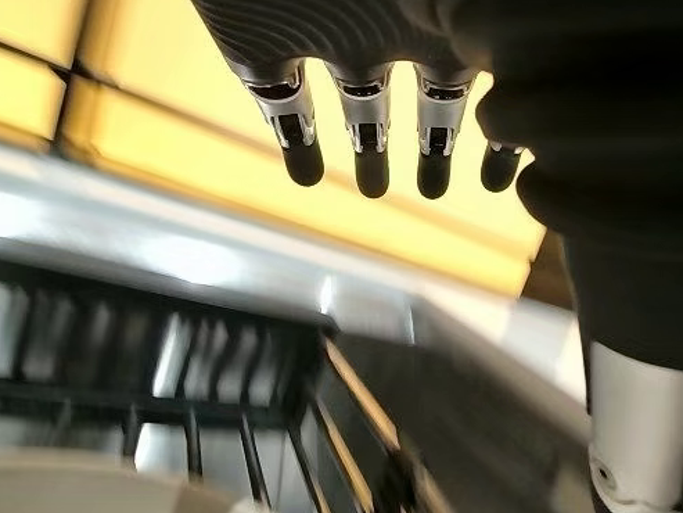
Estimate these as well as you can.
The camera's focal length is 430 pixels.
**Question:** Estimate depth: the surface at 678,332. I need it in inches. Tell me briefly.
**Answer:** It's roughly 2.2 inches from the lens.

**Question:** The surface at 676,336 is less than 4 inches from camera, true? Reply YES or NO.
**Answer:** YES.

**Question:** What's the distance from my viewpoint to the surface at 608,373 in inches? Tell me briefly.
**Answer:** Depth: 2.8 inches.

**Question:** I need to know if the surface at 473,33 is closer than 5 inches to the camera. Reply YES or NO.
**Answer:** YES.

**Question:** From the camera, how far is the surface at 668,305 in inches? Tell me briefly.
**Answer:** Approximately 2.2 inches.

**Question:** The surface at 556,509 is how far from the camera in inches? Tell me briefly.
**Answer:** Looks like 5.3 inches.

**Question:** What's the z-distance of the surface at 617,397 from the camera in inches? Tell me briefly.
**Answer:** Around 2.8 inches.

